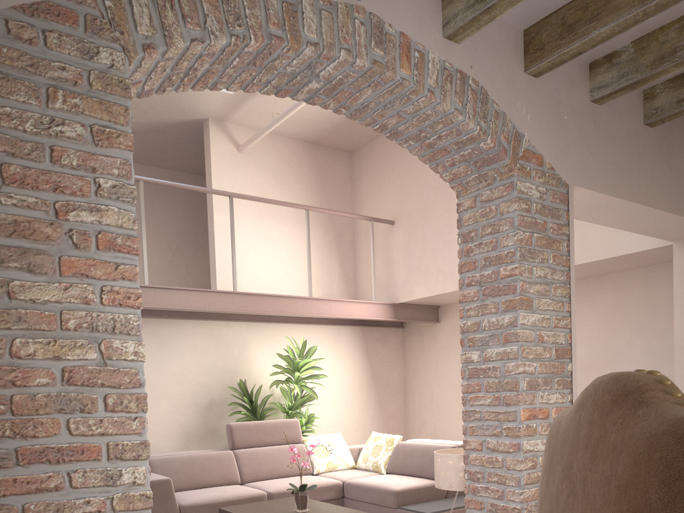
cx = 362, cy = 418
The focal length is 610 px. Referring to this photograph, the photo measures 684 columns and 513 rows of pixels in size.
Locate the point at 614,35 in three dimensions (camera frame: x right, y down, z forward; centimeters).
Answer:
(108, -165, 260)

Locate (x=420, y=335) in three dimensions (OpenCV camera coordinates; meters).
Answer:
(0.76, -1.08, 7.92)

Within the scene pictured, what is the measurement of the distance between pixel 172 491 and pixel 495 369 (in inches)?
112

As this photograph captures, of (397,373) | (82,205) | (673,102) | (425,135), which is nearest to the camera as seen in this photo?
(82,205)

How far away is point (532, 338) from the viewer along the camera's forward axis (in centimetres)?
296

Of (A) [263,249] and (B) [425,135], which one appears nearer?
(B) [425,135]

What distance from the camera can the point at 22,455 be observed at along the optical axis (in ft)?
5.48

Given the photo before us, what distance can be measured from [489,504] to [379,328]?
5.13 m

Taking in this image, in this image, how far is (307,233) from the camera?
648cm

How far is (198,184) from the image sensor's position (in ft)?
27.4

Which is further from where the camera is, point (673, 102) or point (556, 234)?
point (673, 102)

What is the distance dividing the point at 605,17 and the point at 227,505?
403cm

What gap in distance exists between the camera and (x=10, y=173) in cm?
164

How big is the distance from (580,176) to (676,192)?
3.31ft

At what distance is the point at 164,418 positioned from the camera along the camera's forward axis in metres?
6.31

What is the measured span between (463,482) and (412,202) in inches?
177

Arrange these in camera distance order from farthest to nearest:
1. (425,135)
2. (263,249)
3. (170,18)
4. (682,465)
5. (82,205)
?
(263,249), (425,135), (170,18), (82,205), (682,465)

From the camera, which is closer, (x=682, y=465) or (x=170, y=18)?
(x=682, y=465)

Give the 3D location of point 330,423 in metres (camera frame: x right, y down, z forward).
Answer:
(-0.40, 0.06, 7.53)

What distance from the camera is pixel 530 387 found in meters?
2.96

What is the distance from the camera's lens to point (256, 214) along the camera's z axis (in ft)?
23.0

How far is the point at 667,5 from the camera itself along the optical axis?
7.89 feet

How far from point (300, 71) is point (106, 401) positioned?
151 centimetres
